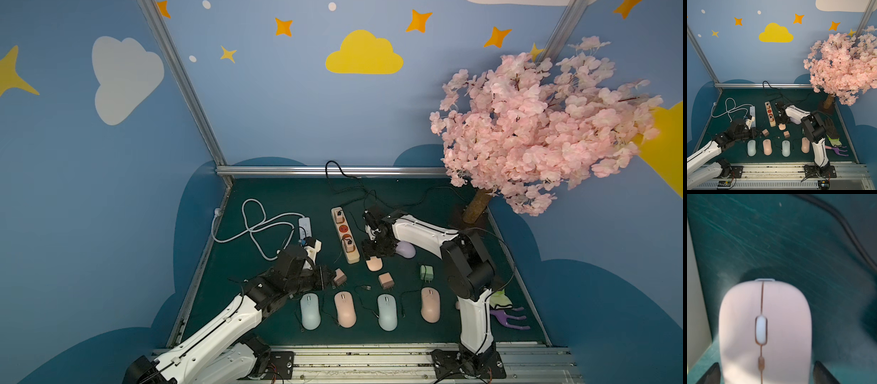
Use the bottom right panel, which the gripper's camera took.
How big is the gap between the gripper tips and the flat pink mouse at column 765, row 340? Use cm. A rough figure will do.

4cm

